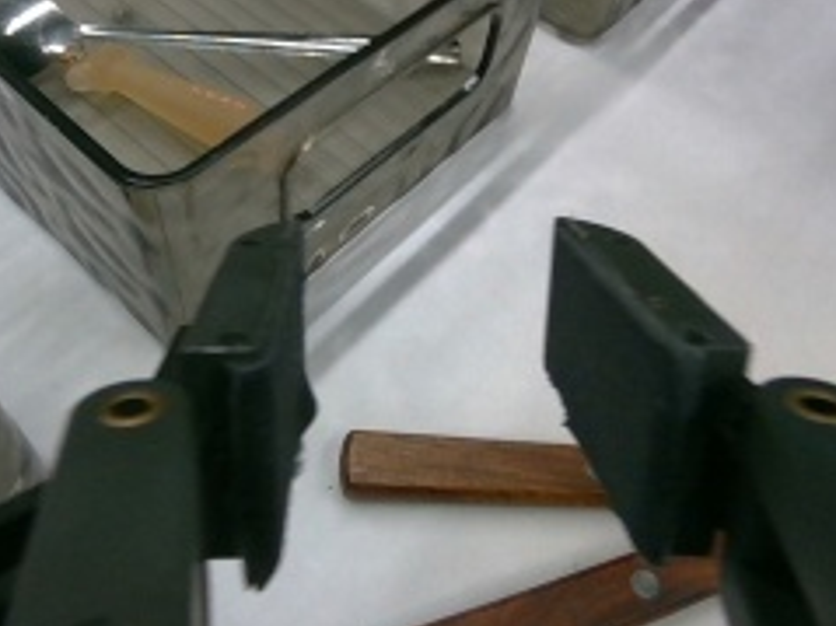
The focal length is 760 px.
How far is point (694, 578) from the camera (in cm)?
17.0
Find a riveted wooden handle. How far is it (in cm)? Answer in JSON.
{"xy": [411, 466], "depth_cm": 18.1}
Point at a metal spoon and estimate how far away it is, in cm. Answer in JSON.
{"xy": [15, 19], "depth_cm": 25.1}
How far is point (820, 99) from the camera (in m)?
0.285
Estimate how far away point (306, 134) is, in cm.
16.9
